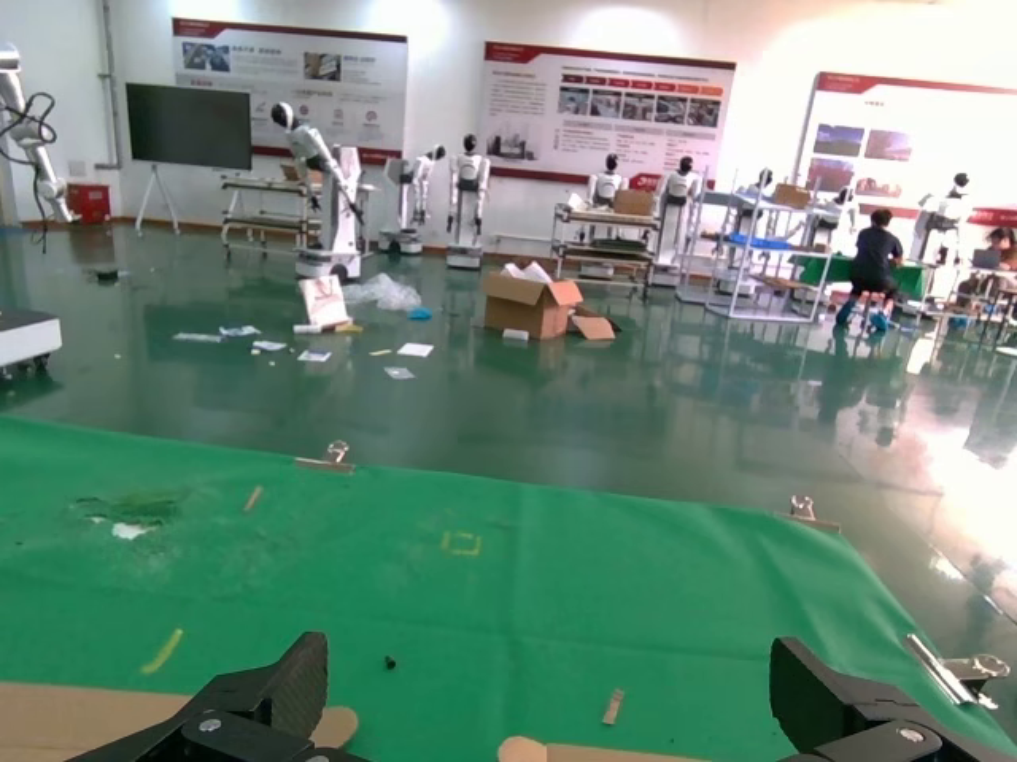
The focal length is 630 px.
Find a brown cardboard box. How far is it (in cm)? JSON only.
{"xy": [525, 305], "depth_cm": 422.5}
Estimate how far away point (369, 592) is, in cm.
54.9
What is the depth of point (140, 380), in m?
3.000
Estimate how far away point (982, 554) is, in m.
2.514
